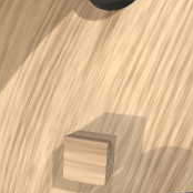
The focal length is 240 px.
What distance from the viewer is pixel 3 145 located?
0.781ft

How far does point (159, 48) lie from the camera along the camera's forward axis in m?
0.196

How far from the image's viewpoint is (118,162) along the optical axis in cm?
20.6

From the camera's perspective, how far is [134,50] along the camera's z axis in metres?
0.201

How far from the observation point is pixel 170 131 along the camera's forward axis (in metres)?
0.194

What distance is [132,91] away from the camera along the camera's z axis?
0.202 meters

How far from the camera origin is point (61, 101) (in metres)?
0.219

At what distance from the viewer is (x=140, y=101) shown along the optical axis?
200 millimetres
